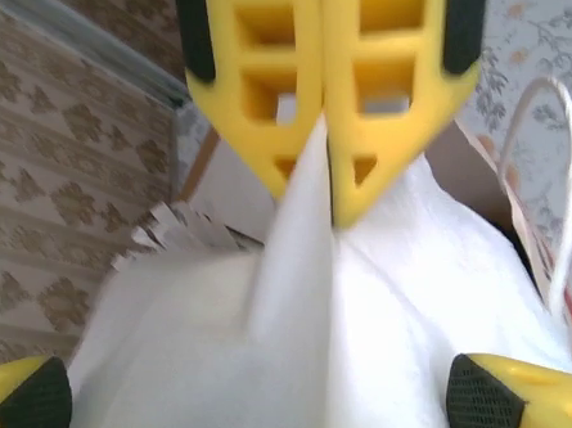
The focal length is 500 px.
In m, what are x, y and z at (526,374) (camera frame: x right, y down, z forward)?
(0.039, 0.026, 0.084)

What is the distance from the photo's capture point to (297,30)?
3.29 inches

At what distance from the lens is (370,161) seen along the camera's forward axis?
9.5 cm

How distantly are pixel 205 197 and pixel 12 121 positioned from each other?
277 millimetres

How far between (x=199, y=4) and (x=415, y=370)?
0.249ft

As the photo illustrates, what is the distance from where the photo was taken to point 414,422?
0.088m

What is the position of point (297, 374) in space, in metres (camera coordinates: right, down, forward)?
(0.002, 0.027, 0.085)

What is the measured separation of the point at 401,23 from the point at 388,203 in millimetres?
43

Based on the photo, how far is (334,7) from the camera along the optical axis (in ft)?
0.265

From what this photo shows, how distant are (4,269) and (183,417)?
22.47 inches

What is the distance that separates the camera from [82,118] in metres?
0.739

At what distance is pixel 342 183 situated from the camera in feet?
0.308

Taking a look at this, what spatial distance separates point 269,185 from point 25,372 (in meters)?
0.054

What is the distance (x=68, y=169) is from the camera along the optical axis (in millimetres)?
685

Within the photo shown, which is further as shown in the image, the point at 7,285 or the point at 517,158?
the point at 7,285

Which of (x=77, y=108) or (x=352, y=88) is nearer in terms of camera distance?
(x=352, y=88)

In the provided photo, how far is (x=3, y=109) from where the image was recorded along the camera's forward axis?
629 millimetres

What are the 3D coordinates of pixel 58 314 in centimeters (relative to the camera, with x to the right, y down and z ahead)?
(-28.0, 12.3, 59.8)

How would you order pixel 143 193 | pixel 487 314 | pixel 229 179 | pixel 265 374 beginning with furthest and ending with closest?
pixel 143 193 → pixel 229 179 → pixel 487 314 → pixel 265 374

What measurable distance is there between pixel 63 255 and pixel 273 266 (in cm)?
61.8

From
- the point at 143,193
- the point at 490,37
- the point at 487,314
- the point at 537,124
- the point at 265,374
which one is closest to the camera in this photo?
the point at 265,374

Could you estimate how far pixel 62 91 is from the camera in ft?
2.372
